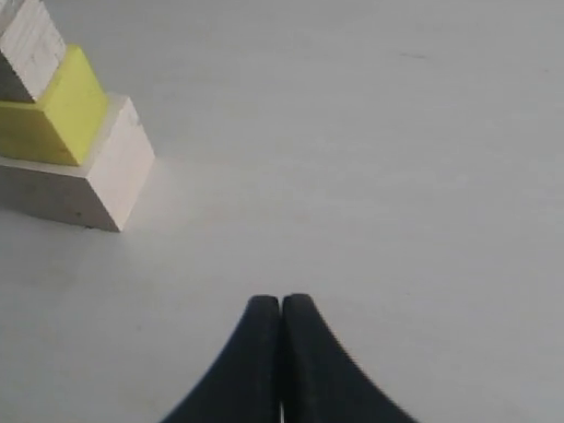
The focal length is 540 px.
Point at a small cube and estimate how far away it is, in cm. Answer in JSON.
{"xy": [94, 195], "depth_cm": 40.0}
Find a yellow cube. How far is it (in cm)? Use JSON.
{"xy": [53, 130], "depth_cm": 35.3}
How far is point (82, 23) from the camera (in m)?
0.608
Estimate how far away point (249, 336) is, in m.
0.095
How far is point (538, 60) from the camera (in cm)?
52.0
